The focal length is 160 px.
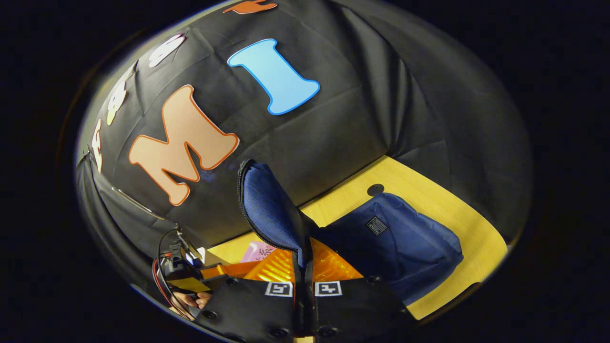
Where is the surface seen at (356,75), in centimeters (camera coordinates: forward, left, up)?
(35.1, -15.8, 34.8)

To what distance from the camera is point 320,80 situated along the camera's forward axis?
0.347 metres

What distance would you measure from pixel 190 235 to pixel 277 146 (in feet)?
1.985

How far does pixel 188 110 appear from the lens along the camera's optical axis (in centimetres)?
29.9

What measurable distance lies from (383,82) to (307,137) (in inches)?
13.71

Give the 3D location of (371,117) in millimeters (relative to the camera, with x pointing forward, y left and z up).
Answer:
(430, -216, 215)

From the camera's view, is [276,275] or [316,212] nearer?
[276,275]

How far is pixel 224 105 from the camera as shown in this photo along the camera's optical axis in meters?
0.329

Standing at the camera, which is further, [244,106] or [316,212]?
[316,212]

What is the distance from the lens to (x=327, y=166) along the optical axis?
19.00 inches

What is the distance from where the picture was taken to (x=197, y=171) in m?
0.383

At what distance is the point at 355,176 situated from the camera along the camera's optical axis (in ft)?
1.773

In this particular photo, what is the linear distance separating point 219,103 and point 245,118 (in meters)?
0.096

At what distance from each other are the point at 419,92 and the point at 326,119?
0.413m

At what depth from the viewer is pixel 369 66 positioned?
13.24 inches

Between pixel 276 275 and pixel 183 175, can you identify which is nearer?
pixel 276 275

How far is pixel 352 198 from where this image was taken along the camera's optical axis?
0.464 meters

